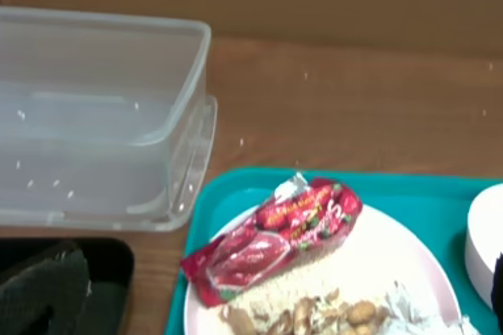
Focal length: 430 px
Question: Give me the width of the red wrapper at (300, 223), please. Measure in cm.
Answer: Best guess: 4.8 cm.

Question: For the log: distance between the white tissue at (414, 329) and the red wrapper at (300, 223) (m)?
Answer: Around 0.105 m, point to point.

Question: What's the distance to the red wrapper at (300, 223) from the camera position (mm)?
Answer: Looks like 322 mm.

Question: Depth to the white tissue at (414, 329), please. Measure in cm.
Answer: Maybe 25.7 cm.

